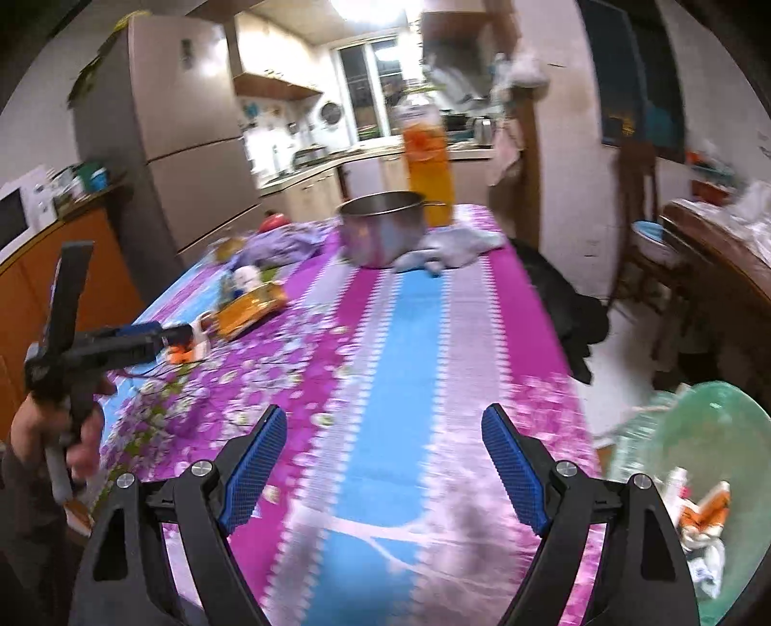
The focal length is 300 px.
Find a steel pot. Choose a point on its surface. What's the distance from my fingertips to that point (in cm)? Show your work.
Where the fingertips would meet: pixel (387, 411), depth ≈ 12.9 cm
Steel pot: pixel (381, 231), depth ≈ 39.9 cm
Ahead = object depth − fingertip depth = 39.9 − 12.9 = 27.0 cm
Right of the fingertips ≈ -0.5 cm
Down from the fingertips ≈ -17.3 cm
Straight-line distance = √(ahead² + right² + down²) = √(27.0² + (-0.5)² + (-17.3)²) = 32.1 cm
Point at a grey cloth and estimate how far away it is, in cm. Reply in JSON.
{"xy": [453, 251], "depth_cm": 38.8}
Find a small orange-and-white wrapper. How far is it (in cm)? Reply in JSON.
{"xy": [186, 354], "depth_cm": 33.4}
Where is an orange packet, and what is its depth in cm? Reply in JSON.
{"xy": [251, 304], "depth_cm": 36.9}
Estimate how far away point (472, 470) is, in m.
0.179
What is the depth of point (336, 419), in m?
0.232
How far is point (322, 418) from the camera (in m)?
0.235
